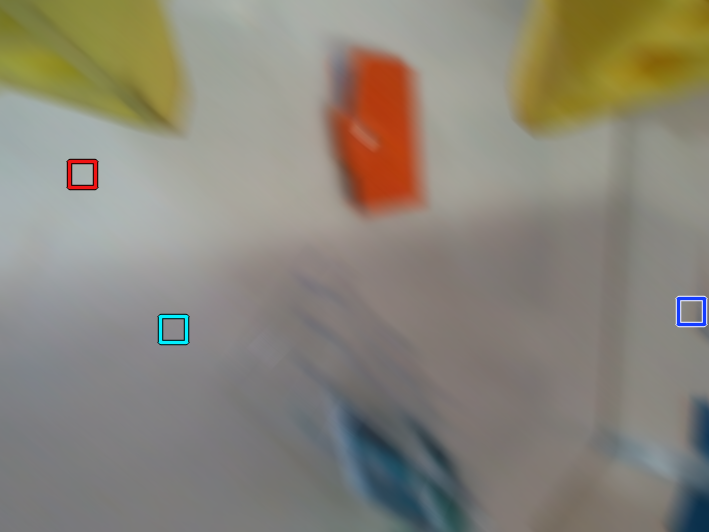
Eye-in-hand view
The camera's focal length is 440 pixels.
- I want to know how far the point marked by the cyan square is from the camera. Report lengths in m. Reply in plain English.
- 0.228 m or so.
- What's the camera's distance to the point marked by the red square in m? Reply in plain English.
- About 0.193 m from the camera.
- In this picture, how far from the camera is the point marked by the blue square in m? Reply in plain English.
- Around 0.715 m.
